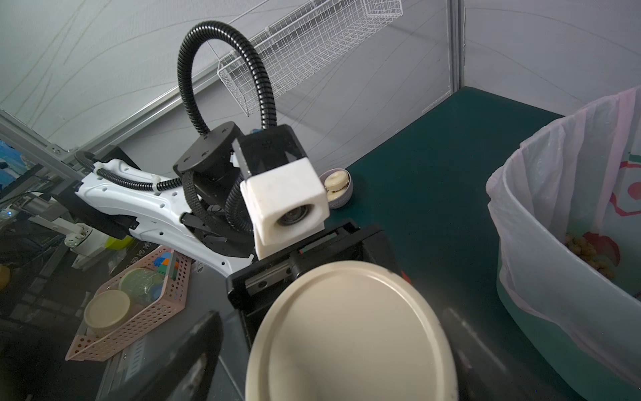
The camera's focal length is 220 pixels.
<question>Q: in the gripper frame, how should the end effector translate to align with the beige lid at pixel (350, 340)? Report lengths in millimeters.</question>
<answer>9mm to the right / 5mm down.</answer>
